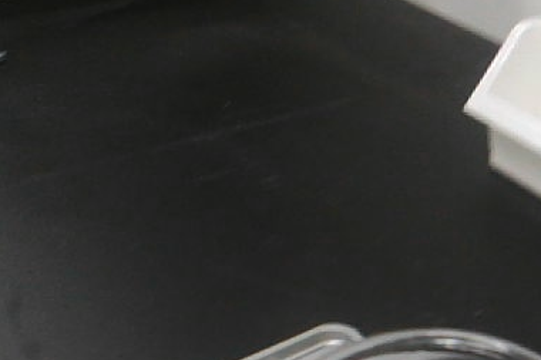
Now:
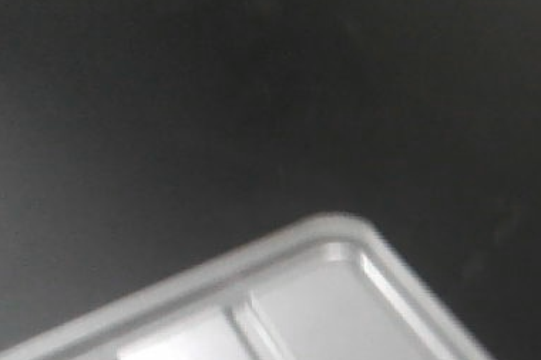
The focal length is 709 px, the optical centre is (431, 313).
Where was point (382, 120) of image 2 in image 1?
[355, 262]
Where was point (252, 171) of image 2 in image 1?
[276, 294]
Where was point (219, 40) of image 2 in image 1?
[244, 207]
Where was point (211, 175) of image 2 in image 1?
[250, 297]
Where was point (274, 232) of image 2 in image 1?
[293, 332]
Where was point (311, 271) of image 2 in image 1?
[318, 354]
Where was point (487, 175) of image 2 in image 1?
[422, 297]
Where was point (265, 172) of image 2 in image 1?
[284, 295]
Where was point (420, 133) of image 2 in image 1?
[380, 270]
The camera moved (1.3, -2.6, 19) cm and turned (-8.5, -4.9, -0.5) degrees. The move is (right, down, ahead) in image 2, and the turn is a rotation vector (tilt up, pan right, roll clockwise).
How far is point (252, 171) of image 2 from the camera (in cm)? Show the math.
Same point in image 1: (276, 294)
Lens distortion: small
With the camera's turn undone = (276, 294) rotated by (8.5, 4.9, 0.5) degrees = (337, 187)
Disparity in x = 337 − 252 = 85 px
Pixels from centre = 337 − 431 = -94 px
Depth = (focal length × move right − pixels from centre × move ahead) ÷ disparity = (709 × 1.3 − (-94) × 19) ÷ 85 = (921.7 − (-1786)) ÷ 85 = 2707.7 ÷ 85 = 31.9 cm
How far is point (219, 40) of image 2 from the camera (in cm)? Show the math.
Same point in image 1: (244, 207)
Lens distortion: small
With the camera's turn undone = (244, 207) rotated by (8.5, 4.9, 0.5) degrees = (304, 98)
Disparity in x = 304 − 219 = 85 px
Pixels from centre = 304 − 431 = -127 px
Depth = (focal length × move right − pixels from centre × move ahead) ÷ disparity = (709 × 1.3 − (-127) × 19) ÷ 85 = (921.7 − (-2413)) ÷ 85 = 3334.7 ÷ 85 = 39.2 cm
